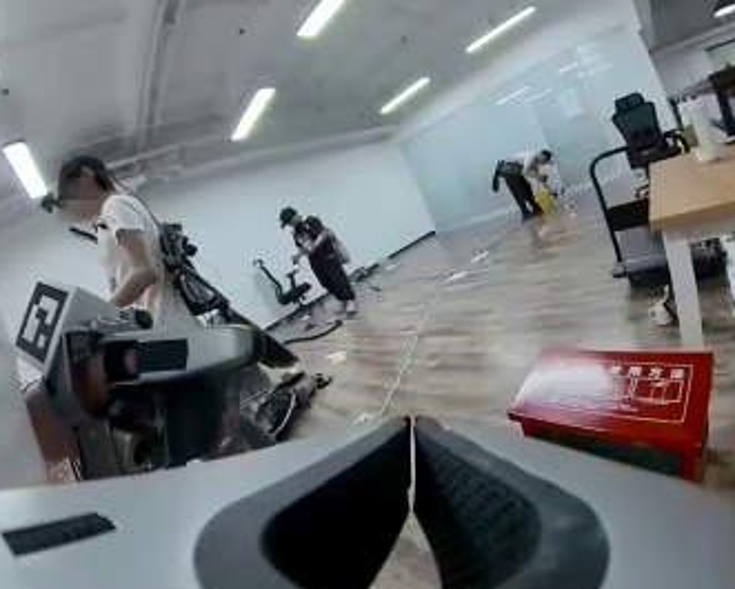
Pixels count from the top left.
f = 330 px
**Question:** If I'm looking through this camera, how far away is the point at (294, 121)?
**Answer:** Maybe 209.5 inches.

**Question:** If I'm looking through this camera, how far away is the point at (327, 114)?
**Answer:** Maybe 222.3 inches.

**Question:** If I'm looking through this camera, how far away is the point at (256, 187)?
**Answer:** Maybe 214.3 inches.

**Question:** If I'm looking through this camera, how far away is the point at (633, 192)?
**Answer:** Maybe 127.0 inches.

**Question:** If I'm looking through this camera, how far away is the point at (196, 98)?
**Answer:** Maybe 156.7 inches.

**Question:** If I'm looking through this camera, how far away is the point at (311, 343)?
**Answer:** Maybe 147.5 inches.

